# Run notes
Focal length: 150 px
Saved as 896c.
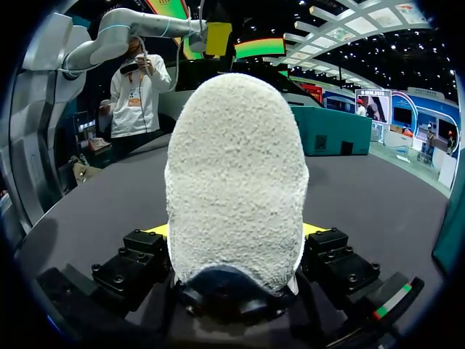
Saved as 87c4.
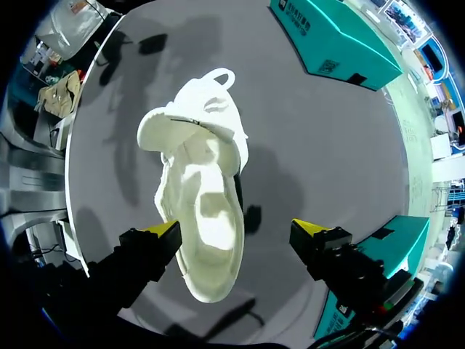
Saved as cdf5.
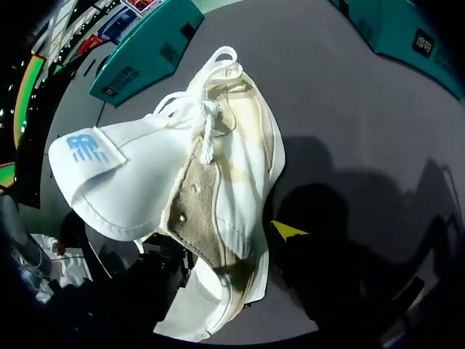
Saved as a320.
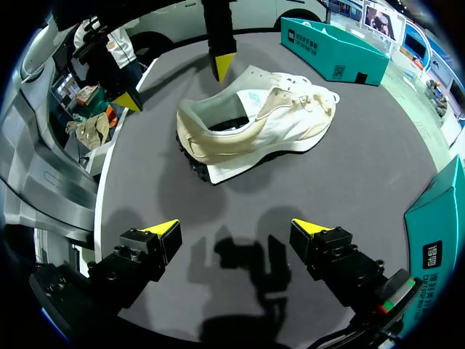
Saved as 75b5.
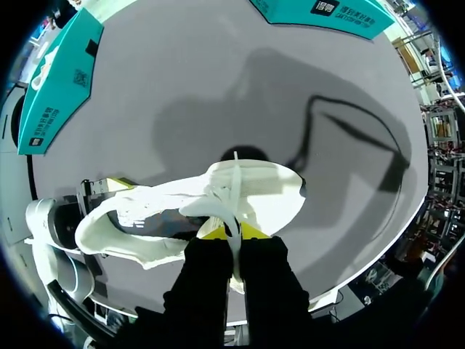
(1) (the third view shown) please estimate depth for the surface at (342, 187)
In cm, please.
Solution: 12.7
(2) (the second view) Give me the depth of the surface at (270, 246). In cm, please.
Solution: 22.7
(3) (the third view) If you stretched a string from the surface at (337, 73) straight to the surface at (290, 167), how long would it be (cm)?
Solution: 14.8
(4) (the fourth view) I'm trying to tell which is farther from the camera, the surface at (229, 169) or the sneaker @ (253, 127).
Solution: surface at (229, 169)
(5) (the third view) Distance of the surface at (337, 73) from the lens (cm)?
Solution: 14.2
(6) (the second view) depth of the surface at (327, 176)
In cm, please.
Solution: 24.5
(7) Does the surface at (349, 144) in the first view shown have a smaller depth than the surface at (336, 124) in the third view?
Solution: Nope
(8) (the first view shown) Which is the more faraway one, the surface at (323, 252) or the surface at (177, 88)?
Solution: surface at (177, 88)
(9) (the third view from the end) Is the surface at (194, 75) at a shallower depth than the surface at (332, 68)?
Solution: Nope
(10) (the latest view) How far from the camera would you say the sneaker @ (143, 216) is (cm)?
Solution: 17.0
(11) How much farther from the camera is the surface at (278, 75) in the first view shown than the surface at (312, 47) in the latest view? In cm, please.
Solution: 218.3
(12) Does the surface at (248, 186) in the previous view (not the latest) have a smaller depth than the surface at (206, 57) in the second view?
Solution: Yep
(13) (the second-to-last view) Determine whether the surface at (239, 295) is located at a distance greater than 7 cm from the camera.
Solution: Yep
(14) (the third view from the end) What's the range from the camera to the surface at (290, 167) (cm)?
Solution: 15.3
